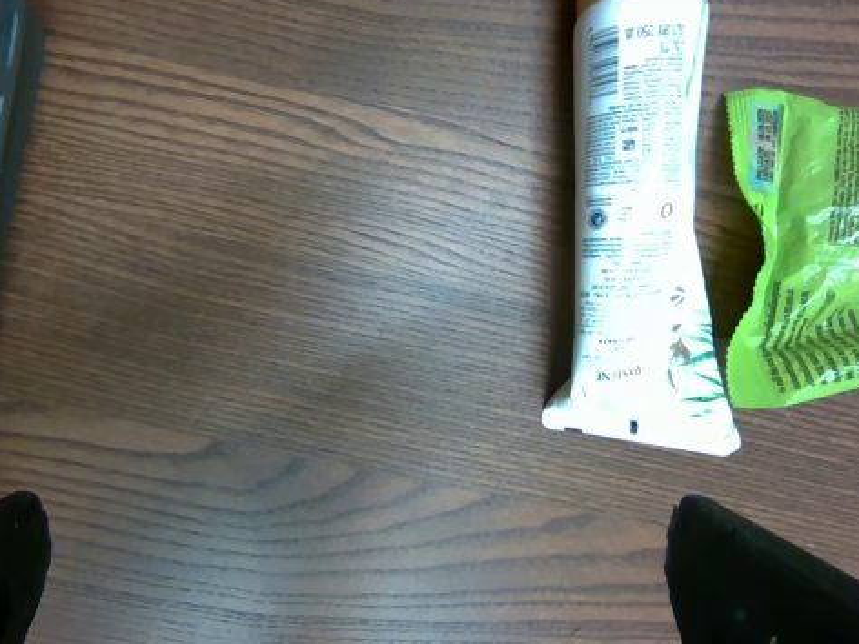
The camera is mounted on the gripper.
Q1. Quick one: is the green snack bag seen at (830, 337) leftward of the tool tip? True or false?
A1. false

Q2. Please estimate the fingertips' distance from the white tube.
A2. 18.9 cm

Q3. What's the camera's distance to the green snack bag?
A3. 25.6 cm

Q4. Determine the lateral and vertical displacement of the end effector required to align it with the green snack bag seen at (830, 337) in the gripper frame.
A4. right: 21.0 cm; down: 4.8 cm

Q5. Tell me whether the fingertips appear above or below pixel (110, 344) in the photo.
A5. below

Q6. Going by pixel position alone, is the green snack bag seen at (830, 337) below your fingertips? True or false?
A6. false

